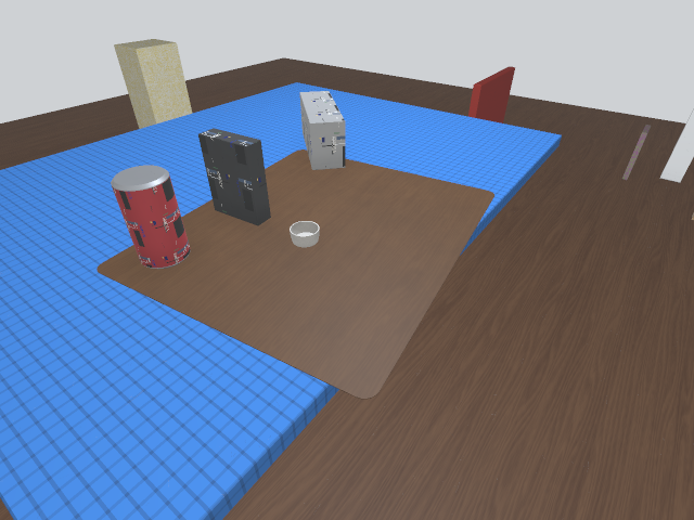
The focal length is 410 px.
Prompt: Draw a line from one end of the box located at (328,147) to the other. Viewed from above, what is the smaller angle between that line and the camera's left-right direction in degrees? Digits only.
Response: 80

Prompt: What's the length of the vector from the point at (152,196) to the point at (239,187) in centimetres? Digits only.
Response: 14.5

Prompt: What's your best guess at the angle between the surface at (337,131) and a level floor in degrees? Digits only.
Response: 90

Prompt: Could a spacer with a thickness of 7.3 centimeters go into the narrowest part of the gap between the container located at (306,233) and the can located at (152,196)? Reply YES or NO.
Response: YES

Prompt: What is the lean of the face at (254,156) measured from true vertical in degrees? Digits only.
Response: 0

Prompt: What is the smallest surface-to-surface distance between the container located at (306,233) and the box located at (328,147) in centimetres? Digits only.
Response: 22.2

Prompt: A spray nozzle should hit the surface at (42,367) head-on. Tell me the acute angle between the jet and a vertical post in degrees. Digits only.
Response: 0

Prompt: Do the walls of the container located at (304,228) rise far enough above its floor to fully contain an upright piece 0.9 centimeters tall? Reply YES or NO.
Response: YES

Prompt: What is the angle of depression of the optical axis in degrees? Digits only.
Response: 37

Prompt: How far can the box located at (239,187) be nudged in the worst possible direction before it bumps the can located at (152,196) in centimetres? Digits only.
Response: 9.3

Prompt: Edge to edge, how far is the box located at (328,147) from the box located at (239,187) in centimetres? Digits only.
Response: 18.0

